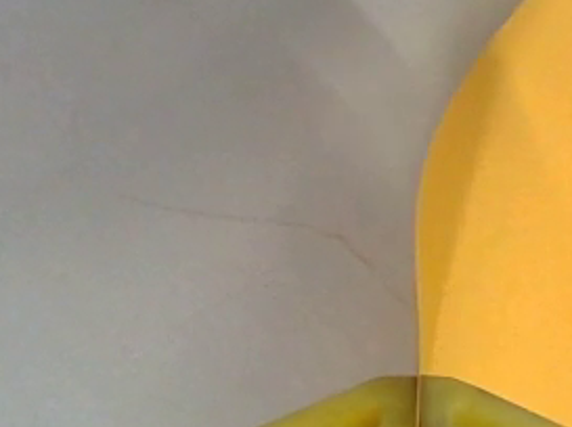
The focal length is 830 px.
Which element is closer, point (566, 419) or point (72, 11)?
point (566, 419)

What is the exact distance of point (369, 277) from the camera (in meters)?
0.14

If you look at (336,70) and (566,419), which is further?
(336,70)

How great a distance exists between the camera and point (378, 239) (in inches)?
5.65

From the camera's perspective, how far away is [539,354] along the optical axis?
132mm

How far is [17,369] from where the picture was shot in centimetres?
14.1

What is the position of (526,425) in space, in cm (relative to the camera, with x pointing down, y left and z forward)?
(2.0, -2.3, 7.9)

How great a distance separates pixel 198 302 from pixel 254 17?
0.06 metres

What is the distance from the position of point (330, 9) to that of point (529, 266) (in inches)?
2.48

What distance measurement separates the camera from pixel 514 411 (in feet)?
0.27

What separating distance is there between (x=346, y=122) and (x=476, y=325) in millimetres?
44

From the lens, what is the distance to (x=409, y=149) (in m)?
0.15

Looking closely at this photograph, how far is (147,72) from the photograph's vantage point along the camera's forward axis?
0.517 feet

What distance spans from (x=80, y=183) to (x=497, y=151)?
0.07 m

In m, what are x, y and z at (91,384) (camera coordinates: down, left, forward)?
(0.027, 0.030, 0.140)

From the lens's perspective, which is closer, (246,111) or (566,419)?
(566,419)

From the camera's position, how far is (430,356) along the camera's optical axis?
5.34 inches

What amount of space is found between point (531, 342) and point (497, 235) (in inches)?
0.74

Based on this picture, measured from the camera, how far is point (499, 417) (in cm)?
8.1

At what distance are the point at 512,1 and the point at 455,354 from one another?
0.07m

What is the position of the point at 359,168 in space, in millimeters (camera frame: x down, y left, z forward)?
(-8, -13, 148)
